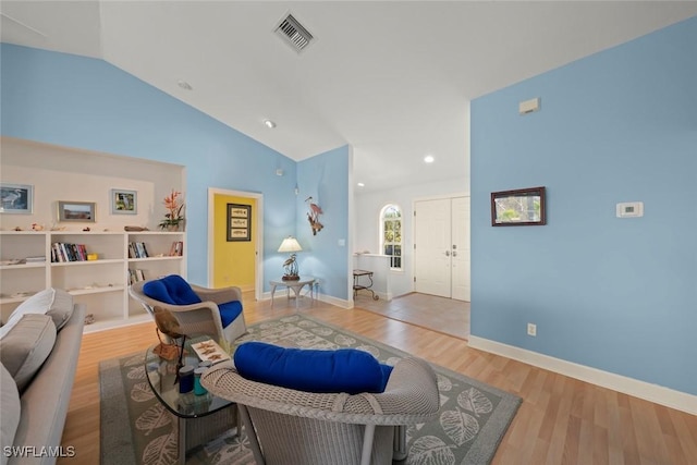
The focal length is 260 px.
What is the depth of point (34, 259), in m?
2.98
